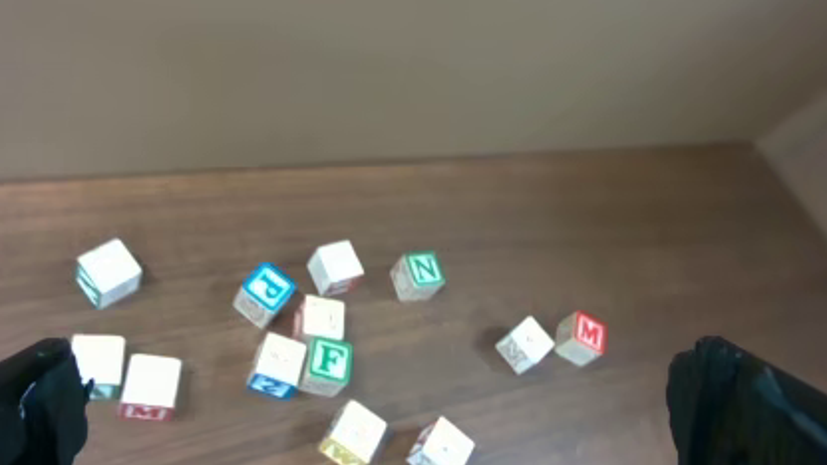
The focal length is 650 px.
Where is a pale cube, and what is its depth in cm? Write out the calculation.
Position in the image: (110, 273)
Edge pixels: (80, 287), (136, 260)
Apparent size = sqrt((136 - 80)**2 + (287 - 260)**2) = 62 px
Actual size ~ 4.1 cm
Distance from the camera = focal length * actual size / apparent size = 650 * 4.1 / 62 = 43.0 cm
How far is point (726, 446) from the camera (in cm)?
8.5
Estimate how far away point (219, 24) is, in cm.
42.5
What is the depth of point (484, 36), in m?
0.534
